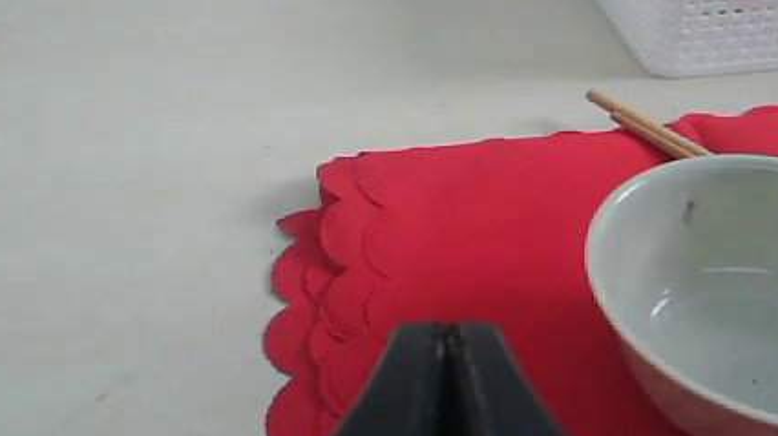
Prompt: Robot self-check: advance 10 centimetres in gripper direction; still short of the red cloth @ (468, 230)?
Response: yes

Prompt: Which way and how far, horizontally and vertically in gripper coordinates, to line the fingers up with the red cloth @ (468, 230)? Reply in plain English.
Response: You'd move 1.0 centimetres to the right and 9.8 centimetres down.

